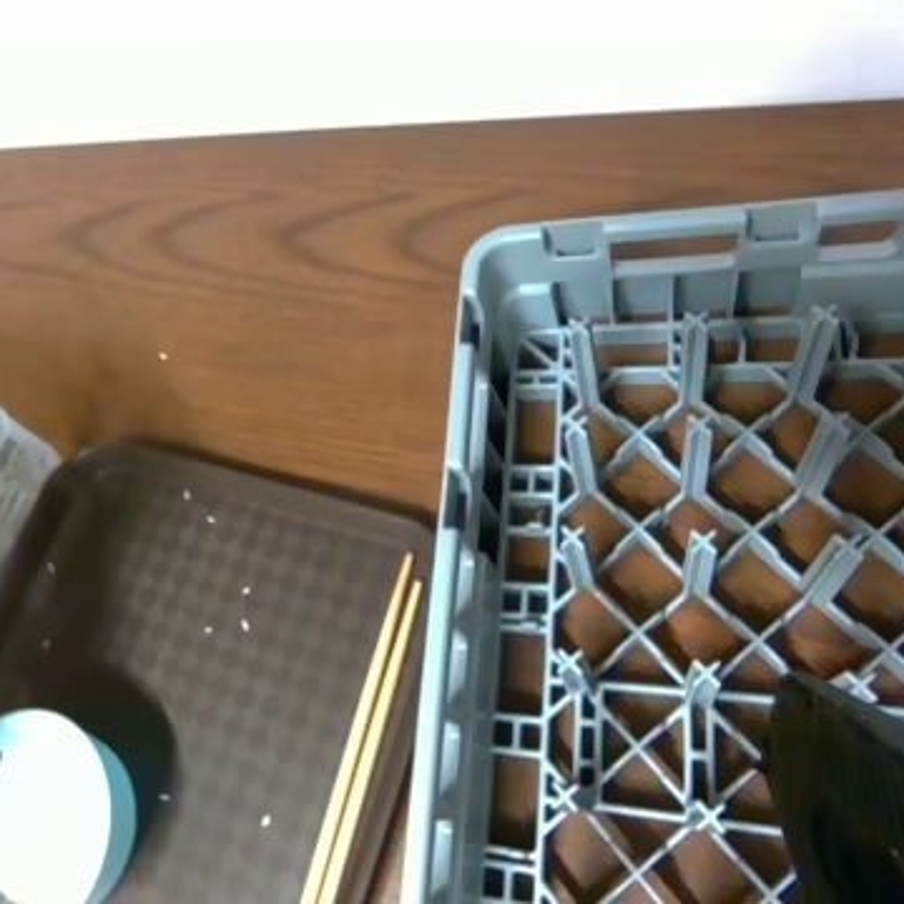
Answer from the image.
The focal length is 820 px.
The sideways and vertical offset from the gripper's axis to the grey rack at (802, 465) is 219 millimeters right and 102 millimeters down.
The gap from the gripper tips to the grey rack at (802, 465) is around 375 millimeters.
